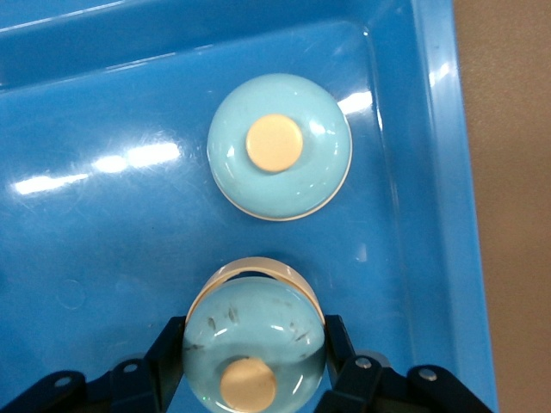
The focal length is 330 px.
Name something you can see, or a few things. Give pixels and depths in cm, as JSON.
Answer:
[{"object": "tray floor", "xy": [104, 215], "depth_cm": 17.0}, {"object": "resting bell", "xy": [281, 147], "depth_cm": 11.5}]

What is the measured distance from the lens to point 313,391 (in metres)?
0.126

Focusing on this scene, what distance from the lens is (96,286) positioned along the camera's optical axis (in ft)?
0.575

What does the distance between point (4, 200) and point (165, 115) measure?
99 mm

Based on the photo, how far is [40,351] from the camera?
18.3 cm

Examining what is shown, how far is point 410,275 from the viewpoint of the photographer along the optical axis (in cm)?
15.5

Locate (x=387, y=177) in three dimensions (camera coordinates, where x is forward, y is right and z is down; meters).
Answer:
(0.155, 0.051, -0.014)

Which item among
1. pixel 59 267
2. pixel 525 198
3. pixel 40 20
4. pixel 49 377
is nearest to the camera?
pixel 49 377

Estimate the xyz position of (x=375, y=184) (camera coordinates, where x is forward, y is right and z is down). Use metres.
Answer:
(0.157, 0.046, -0.011)

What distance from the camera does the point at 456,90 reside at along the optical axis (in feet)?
0.400

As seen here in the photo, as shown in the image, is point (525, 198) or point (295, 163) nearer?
point (295, 163)

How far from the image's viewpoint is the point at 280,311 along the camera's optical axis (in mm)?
120

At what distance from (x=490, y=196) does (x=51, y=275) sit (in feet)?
0.743

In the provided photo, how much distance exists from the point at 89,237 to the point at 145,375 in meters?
0.094

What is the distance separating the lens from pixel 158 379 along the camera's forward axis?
117 mm

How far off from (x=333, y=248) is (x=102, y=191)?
0.392 ft

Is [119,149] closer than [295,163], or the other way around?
[295,163]

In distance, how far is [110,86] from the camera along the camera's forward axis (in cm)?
16.2
